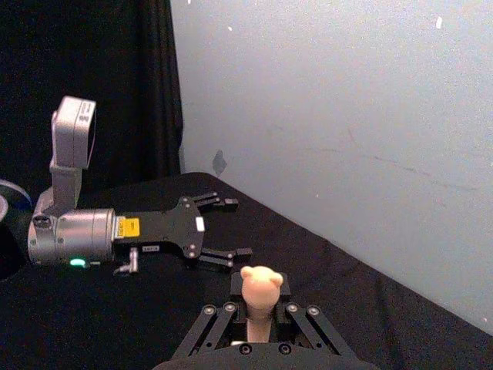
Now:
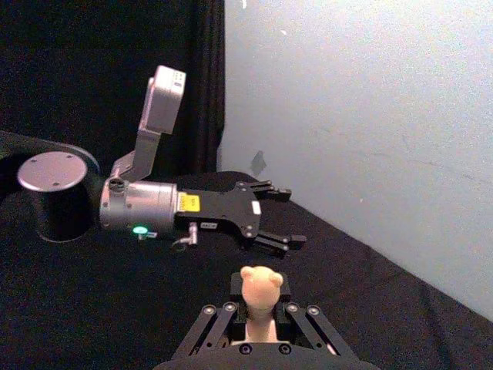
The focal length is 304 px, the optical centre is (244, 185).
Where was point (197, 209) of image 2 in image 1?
[137, 233]
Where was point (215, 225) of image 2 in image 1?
[157, 247]
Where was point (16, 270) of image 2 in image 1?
out of view
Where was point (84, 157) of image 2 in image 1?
[8, 192]
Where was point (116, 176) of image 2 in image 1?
[39, 212]
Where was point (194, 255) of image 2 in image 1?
[151, 270]
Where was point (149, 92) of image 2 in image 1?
[52, 130]
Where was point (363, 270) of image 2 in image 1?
[322, 267]
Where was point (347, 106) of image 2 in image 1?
[296, 103]
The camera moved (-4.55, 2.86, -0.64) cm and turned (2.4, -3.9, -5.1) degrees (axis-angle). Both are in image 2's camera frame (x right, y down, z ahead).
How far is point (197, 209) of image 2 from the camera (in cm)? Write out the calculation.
In image 1: (137, 233)
Lens distortion: small
With the camera's turn undone = (137, 233) rotated by (-2.4, 3.9, 5.1) degrees = (155, 236)
Parallax in x = 155 - 197 = -42 px
Pixels from centre = 155 - 244 = -89 px
Depth = (focal length · move right - pixels from centre · move ahead) / parallax = (304 · (-4.55) - (-89) · (-0.64)) / (-42) = (-1383.2 - 56.96) / (-42) = -1440.16 / (-42) = 34.3 cm
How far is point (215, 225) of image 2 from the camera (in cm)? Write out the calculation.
In image 1: (157, 247)
Lens distortion: small
With the camera's turn undone = (157, 247) rotated by (-2.4, 3.9, 5.1) degrees = (173, 252)
Parallax in x = 173 - 215 = -42 px
Pixels from centre = 173 - 244 = -71 px
Depth = (focal length · move right - pixels from centre · move ahead) / parallax = (304 · (-4.55) - (-71) · (-0.64)) / (-42) = (-1383.2 - 45.44) / (-42) = -1428.64 / (-42) = 34.0 cm
